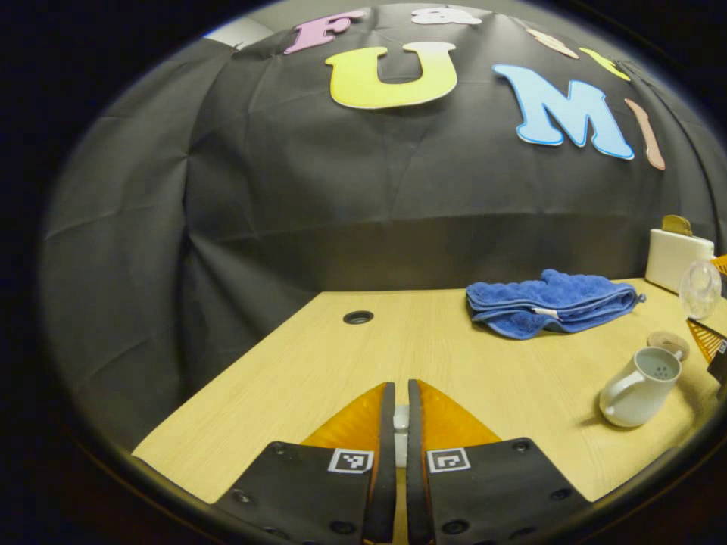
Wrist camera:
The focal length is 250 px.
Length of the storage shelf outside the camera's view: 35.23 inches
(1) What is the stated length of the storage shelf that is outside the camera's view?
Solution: 35.23 inches
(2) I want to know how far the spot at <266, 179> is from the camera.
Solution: 49.9 cm.
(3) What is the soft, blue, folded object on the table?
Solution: It is a blue cloth, resembling a towel.
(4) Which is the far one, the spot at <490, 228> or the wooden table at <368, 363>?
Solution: The spot at <490, 228>.
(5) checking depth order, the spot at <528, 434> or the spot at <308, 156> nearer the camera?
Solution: The spot at <528, 434>.
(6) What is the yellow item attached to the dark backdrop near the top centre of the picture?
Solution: A letter U
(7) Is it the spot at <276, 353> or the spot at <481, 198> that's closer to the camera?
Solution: The spot at <276, 353>.
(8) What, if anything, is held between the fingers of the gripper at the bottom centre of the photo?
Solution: A small white object appears to be between the gripper's fingers, but it is not clear whether it is being held.
